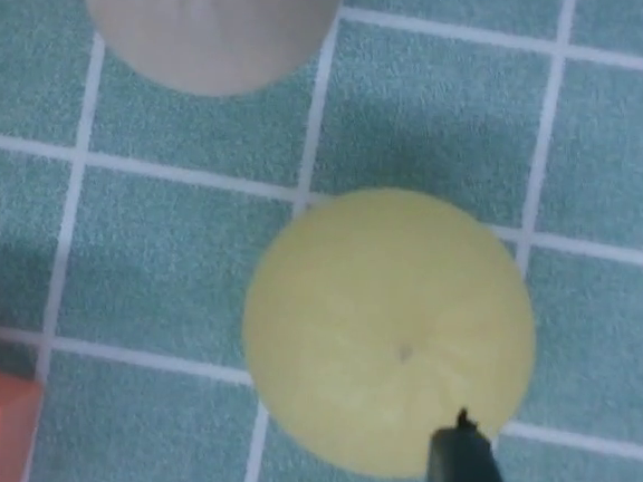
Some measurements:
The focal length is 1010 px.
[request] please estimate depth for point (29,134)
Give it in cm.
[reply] 21.8 cm
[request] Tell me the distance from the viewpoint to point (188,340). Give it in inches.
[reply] 8.6 in
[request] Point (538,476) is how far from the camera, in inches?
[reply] 8.6 in
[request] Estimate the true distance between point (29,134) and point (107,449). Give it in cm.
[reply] 7.1 cm
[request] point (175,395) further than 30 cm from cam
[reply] no
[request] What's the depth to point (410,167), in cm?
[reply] 22.1 cm
